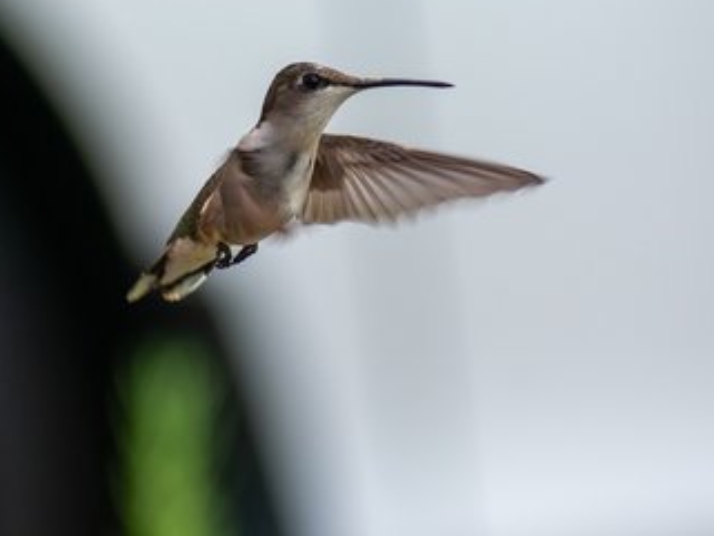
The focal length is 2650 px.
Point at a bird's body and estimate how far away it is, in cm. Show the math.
Position in the image: (310, 179)
Opposite edges: (127, 294), (532, 174)
Apparent span = √((532 − 127)² + (294 − 174)²) = 422 px
True span ≈ 7.4 cm
Distance from the camera = focal length × true span / apparent span = 2650 × 7.4 / 422 = 46.5 cm
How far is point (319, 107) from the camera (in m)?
0.452
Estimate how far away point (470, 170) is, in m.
0.511
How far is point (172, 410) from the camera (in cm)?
49.5
